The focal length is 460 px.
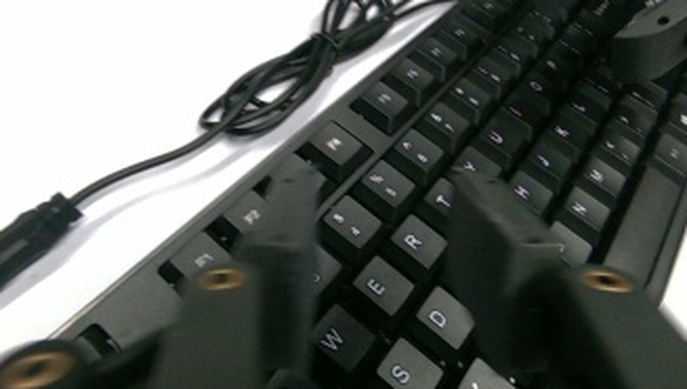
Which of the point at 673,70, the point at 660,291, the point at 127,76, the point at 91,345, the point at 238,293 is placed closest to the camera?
the point at 238,293

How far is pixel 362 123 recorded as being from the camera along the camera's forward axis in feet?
0.538

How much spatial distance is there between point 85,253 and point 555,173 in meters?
0.161

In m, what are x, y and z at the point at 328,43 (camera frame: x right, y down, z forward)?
(-0.006, -0.065, 0.193)

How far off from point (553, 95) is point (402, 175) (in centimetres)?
8.3

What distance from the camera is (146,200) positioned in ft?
0.510

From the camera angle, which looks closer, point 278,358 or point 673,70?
point 278,358

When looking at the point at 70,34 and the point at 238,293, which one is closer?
the point at 238,293

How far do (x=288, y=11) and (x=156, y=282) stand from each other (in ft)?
0.492

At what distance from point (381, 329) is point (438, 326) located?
0.016 m

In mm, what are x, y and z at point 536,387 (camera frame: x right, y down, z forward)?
(52, 52, 125)

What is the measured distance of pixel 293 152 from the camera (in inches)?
6.01

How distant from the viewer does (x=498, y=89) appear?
0.182 meters

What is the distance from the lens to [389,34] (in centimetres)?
22.0

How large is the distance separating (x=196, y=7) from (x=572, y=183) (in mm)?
179

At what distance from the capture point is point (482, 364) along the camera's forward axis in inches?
4.91

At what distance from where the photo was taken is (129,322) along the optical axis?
11.7 centimetres

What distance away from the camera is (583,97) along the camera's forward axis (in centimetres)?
18.8

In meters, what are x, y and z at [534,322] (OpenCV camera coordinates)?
(0.031, 0.021, 0.074)

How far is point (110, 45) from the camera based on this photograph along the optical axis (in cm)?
18.9

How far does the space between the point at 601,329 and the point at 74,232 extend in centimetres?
14.8

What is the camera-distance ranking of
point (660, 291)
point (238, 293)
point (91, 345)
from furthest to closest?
point (660, 291)
point (91, 345)
point (238, 293)

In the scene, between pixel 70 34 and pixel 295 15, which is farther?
pixel 295 15
